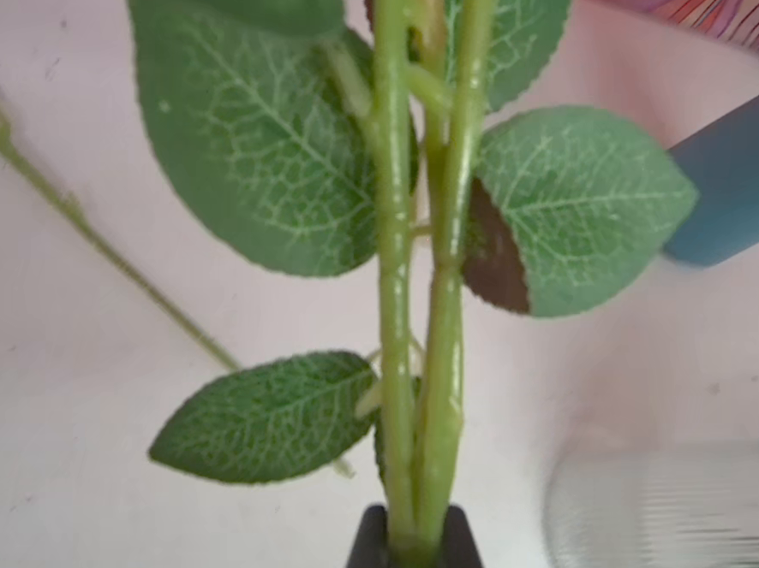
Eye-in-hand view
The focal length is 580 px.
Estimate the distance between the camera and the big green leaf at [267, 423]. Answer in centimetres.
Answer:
The camera is 9.6 centimetres from the big green leaf at [267, 423].
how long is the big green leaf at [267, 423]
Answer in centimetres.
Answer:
close to 3.4 centimetres
